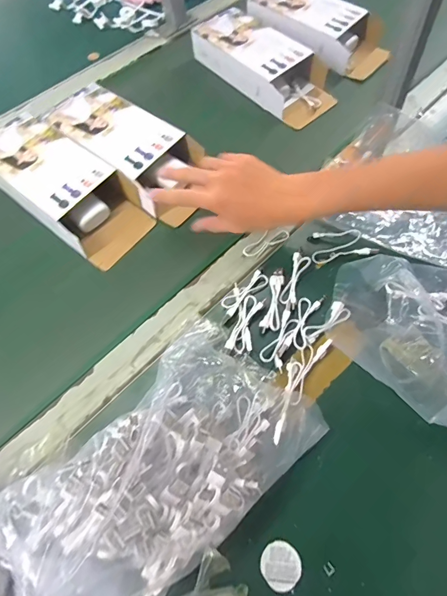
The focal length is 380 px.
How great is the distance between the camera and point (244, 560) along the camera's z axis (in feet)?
1.165

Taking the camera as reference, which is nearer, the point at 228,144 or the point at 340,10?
the point at 340,10

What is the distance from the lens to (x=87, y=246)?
1.615ft

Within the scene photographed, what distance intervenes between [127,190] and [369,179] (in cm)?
31.1

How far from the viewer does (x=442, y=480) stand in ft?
1.387

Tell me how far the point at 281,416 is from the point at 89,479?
0.178 metres

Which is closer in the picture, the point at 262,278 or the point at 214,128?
the point at 262,278

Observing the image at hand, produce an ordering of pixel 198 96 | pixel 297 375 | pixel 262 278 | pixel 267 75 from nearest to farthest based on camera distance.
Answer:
pixel 297 375, pixel 262 278, pixel 267 75, pixel 198 96

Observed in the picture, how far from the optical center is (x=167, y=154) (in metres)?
0.504

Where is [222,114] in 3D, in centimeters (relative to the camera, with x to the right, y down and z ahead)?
(-0.2, -36.1, 71.9)

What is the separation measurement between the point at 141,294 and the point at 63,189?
9.12 inches

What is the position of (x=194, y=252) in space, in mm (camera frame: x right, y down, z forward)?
(-49, -80, 650)

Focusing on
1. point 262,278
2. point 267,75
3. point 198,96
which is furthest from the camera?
point 198,96

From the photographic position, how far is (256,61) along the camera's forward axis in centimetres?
54.8

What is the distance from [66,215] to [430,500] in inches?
20.70

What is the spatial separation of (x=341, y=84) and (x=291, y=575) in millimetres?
652

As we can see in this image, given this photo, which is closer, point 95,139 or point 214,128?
point 95,139

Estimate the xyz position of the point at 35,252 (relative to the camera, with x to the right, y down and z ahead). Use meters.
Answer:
(-0.273, -0.069, 0.571)

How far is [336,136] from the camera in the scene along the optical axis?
662mm

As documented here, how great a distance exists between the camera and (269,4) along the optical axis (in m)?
0.599

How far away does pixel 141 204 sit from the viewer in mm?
508

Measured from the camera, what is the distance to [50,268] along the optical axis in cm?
58.4

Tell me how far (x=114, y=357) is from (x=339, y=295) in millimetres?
261
